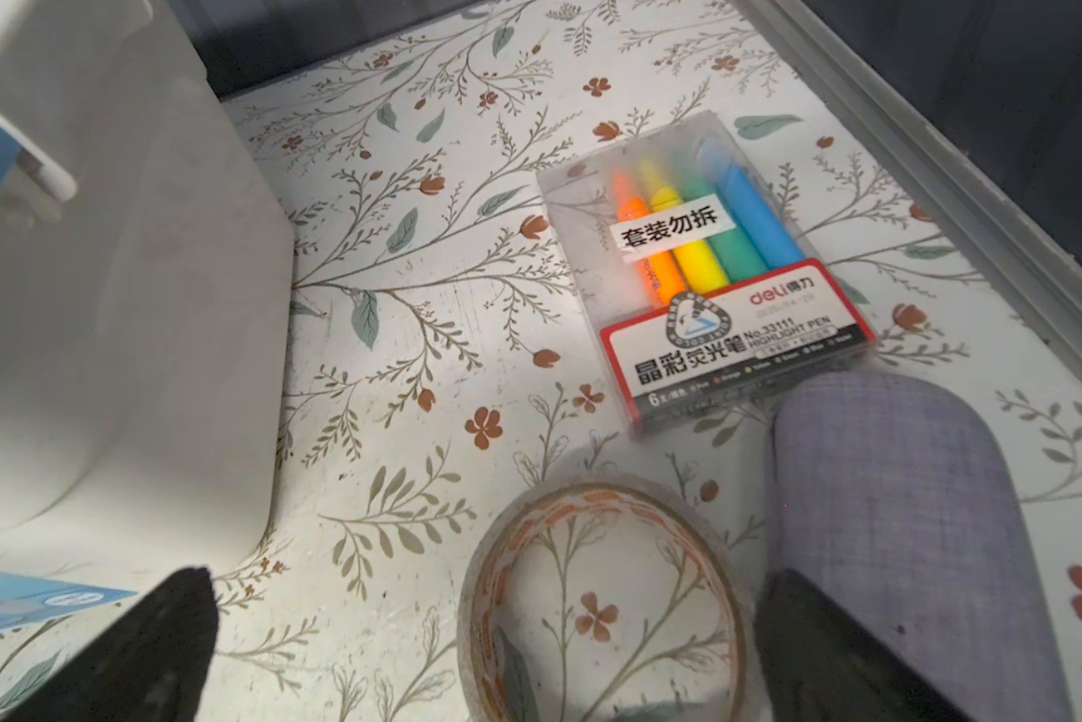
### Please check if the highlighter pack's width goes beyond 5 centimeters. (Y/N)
Y

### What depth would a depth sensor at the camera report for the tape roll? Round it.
About 19 centimeters

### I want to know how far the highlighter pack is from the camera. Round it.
About 22 centimeters

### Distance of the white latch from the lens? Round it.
About 13 centimeters

